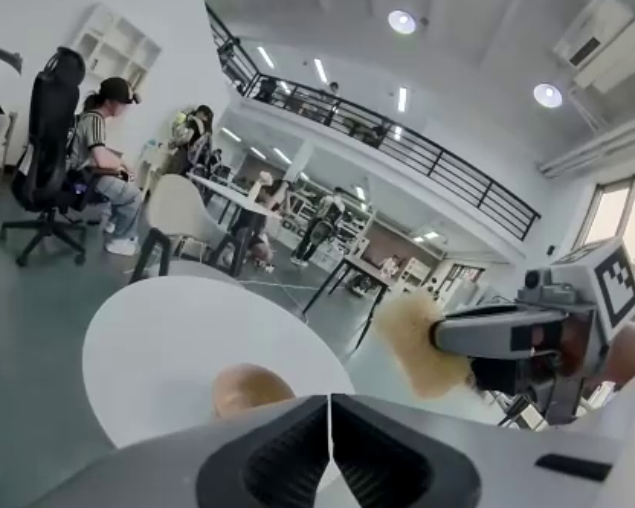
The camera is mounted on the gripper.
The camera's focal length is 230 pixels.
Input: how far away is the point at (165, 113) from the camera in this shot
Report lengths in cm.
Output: 262.8 cm.
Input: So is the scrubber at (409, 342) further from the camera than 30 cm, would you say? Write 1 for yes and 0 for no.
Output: 0
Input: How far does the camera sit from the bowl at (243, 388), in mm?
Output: 278 mm.
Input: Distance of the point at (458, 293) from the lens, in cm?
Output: 500.5 cm.
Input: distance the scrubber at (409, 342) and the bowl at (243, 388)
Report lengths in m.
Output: 0.237 m.
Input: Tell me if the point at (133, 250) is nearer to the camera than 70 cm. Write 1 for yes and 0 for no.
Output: 0
